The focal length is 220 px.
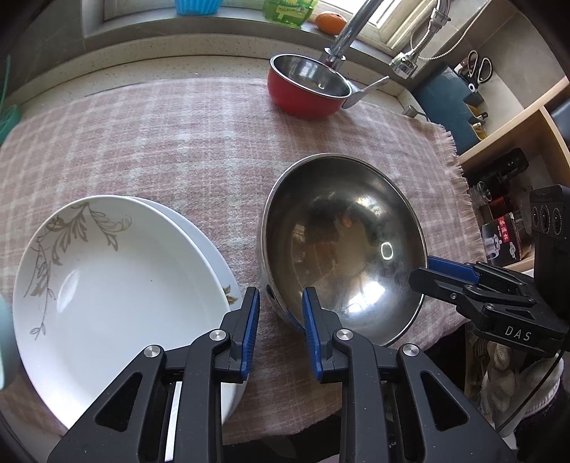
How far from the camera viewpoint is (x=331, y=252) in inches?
6.78

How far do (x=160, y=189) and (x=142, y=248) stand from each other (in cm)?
7.0

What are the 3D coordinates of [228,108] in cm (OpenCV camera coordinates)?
(-6.3, -15.3, 22.3)

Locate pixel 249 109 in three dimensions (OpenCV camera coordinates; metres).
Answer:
(-0.039, -0.156, 0.233)

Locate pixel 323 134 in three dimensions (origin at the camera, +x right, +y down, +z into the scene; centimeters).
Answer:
(5.5, -13.4, 25.9)

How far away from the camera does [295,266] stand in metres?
0.152

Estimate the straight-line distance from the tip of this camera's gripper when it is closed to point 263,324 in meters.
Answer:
0.055

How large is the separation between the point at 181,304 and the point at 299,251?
8.9cm

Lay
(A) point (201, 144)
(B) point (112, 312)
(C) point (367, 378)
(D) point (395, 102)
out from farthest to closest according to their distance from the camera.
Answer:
(D) point (395, 102) > (A) point (201, 144) > (B) point (112, 312) > (C) point (367, 378)

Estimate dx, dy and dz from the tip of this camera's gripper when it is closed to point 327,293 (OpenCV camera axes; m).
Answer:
(0.035, 0.008, 0.030)

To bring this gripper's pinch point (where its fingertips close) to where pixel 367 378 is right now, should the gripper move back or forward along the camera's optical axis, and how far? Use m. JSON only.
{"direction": "back", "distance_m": 0.076}

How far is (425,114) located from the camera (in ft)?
1.294

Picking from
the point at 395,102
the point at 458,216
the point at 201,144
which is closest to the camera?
the point at 201,144

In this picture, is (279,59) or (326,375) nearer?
(326,375)

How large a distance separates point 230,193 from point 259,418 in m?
0.207

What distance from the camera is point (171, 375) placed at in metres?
0.062

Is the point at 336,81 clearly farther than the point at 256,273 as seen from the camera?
Yes

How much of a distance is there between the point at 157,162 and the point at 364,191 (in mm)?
193

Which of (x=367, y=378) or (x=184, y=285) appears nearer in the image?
(x=367, y=378)

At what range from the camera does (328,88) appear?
254 millimetres

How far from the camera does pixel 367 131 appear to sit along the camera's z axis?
301 mm

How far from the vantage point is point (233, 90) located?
0.239 metres

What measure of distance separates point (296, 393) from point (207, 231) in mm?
165

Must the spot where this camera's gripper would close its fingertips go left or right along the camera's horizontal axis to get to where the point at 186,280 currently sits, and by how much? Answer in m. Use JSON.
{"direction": "left", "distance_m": 0.058}

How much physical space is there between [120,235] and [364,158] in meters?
0.294

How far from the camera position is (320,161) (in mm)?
154

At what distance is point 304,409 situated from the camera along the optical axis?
0.157 meters
